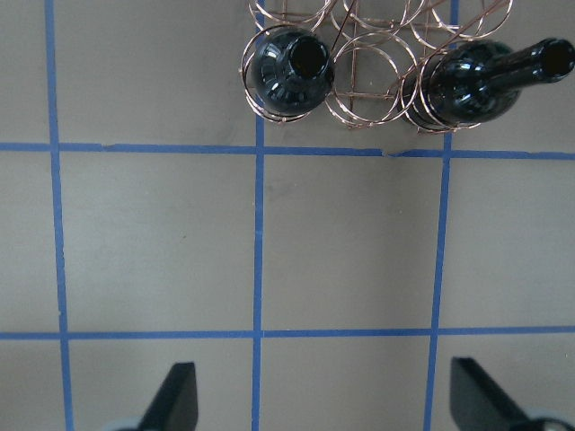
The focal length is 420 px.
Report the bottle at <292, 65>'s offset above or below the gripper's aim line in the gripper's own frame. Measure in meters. up 0.142
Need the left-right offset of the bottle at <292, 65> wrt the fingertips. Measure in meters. left 0.010
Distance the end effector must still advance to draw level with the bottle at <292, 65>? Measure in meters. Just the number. 0.111
